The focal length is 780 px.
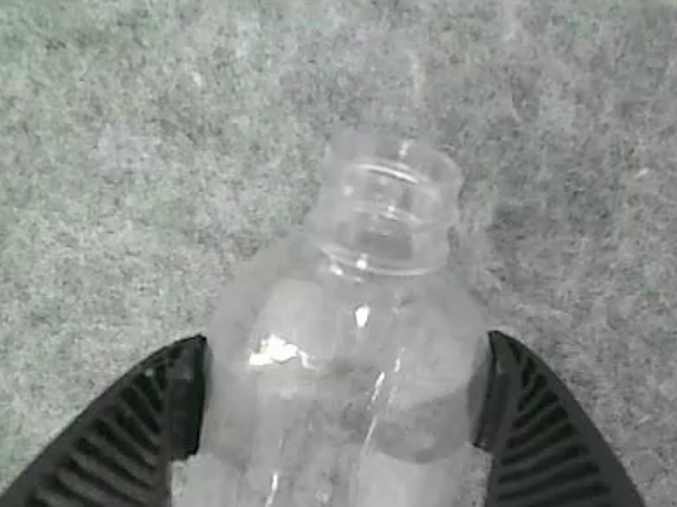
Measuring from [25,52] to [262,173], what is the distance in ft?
0.177

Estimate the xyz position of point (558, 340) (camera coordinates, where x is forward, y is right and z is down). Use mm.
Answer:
(164, 46, 18)

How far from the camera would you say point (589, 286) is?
16.4 cm

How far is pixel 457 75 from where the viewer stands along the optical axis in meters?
0.160

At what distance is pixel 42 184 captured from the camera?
160 millimetres

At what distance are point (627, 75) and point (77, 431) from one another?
0.413 feet

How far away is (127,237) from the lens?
0.527ft

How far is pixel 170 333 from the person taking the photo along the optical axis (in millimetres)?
162

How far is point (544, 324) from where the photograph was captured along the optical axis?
164mm

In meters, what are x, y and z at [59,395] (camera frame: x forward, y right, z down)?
(0.162, -0.057, 0.029)

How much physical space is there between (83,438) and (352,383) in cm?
5.2

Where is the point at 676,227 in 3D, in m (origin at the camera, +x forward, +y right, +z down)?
(0.164, 0.070, -0.005)

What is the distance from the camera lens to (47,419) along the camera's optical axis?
0.162 metres

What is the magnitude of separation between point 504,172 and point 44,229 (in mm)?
96

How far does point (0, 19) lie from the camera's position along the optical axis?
0.157 metres

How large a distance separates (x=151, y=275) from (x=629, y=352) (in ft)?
0.329

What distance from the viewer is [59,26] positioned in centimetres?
15.8

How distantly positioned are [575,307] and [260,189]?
7.0 centimetres
